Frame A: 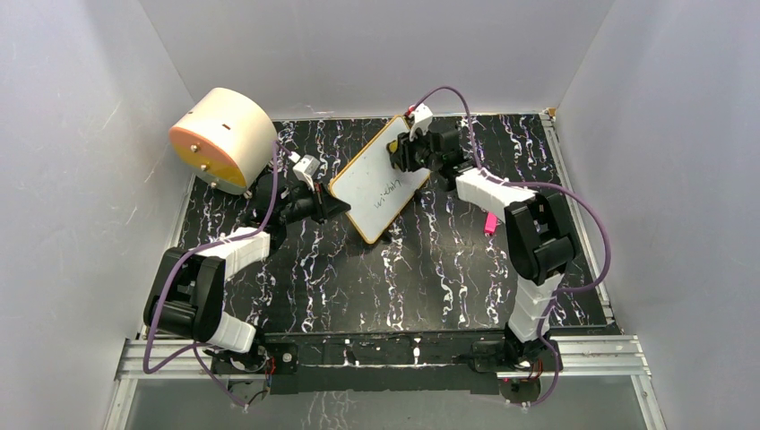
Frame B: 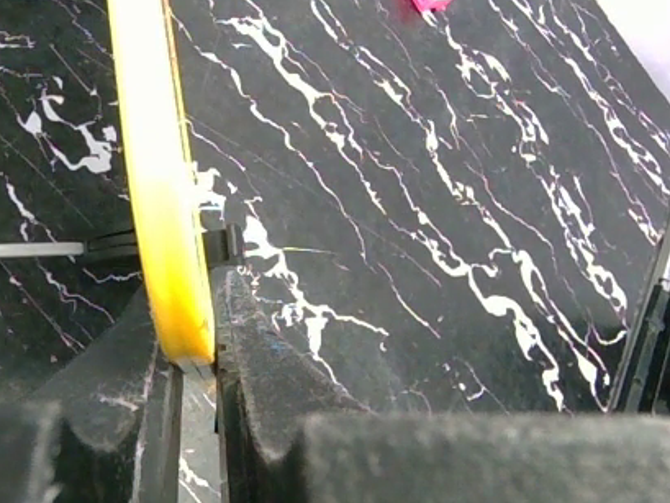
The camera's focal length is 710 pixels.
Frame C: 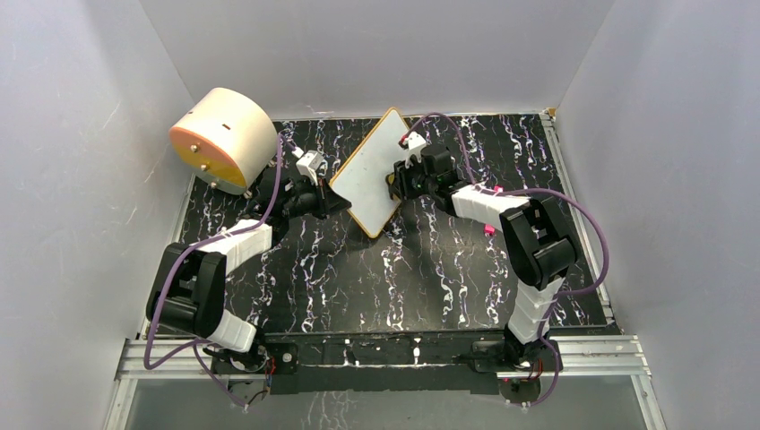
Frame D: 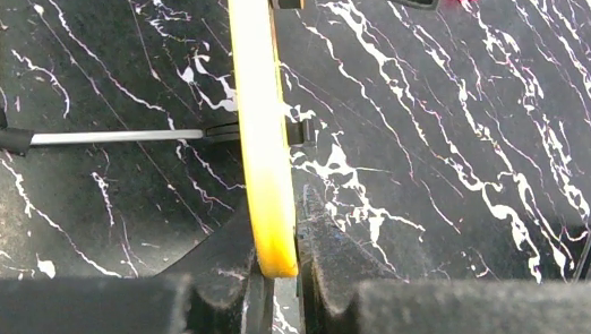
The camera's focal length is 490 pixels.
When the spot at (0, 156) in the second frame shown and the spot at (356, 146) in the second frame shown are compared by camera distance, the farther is the spot at (356, 146) in the second frame shown.
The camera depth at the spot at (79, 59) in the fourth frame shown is 245 millimeters.
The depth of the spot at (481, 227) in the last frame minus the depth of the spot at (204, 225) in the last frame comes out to 129 millimeters.
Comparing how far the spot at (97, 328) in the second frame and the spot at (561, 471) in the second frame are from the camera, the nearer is the spot at (561, 471) in the second frame.
